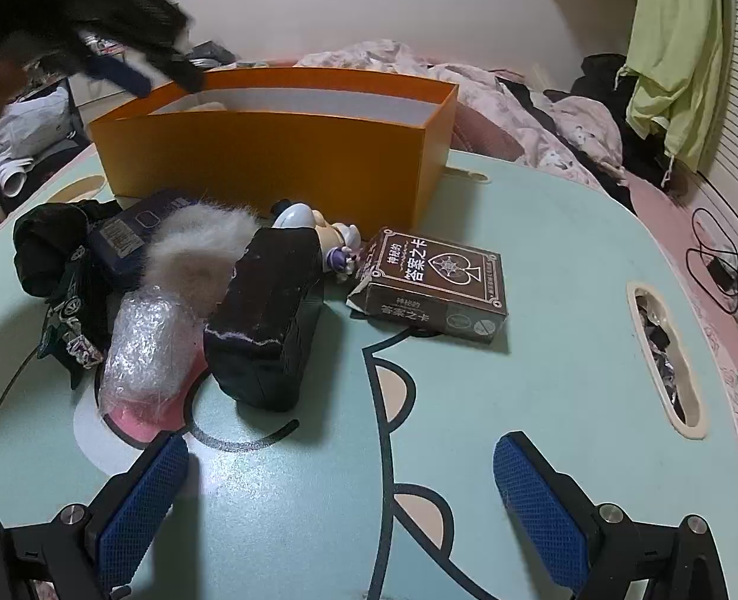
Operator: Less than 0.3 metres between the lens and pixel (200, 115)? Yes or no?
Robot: yes
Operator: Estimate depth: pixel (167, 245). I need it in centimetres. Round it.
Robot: 12 centimetres
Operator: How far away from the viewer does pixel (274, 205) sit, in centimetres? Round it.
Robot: 17 centimetres
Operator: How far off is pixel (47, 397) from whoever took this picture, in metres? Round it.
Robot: 0.11 metres
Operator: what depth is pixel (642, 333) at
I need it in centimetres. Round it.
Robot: 15 centimetres
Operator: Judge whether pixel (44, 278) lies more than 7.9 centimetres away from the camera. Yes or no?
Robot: yes
